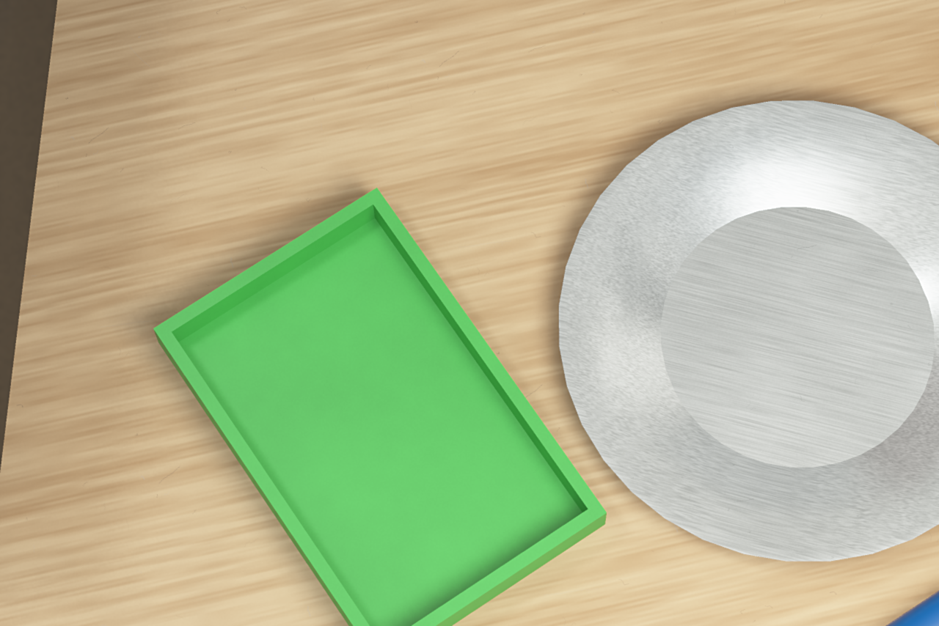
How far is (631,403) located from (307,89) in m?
0.209

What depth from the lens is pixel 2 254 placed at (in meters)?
1.299

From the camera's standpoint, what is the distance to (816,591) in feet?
4.289

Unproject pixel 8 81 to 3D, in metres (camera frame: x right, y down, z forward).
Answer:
(-0.194, -0.097, 1.287)

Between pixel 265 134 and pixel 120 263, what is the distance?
0.287 ft

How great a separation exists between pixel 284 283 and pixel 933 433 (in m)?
0.290

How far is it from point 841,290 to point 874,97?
3.72 inches

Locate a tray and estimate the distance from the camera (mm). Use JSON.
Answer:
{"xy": [380, 424], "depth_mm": 1328}

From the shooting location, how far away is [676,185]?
4.430 ft

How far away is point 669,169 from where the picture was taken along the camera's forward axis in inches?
53.16

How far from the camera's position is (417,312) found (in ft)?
4.409

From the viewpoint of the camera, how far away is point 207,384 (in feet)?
4.379

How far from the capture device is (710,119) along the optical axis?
1354mm

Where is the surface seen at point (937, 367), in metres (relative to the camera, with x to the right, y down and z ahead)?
(0.204, 0.024, 1.332)

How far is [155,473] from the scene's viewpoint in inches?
52.20
